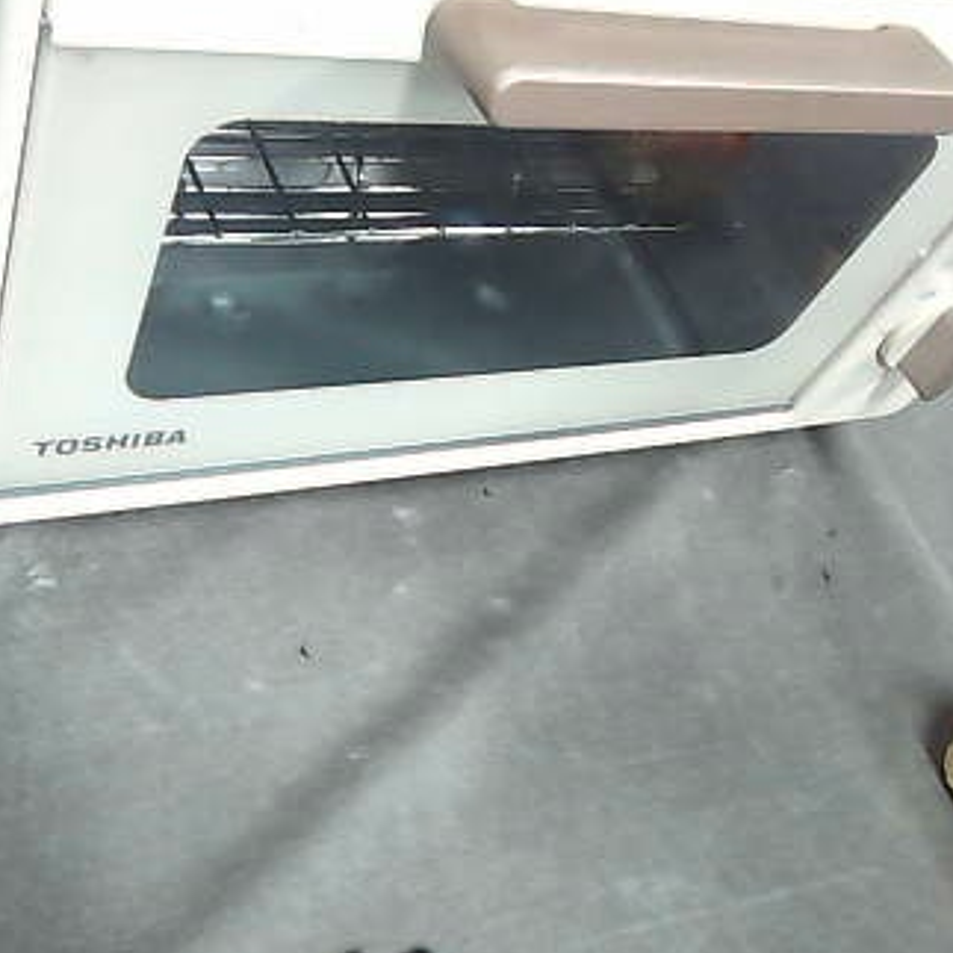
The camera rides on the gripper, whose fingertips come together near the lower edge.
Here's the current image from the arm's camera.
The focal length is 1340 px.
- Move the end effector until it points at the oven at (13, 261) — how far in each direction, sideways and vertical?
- 77 mm to the left / 54 mm up
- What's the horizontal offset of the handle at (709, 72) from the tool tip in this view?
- 64 mm to the right
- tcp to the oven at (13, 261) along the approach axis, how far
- approx. 170 mm
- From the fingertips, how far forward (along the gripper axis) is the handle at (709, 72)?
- approx. 179 mm
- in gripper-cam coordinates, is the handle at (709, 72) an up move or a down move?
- up
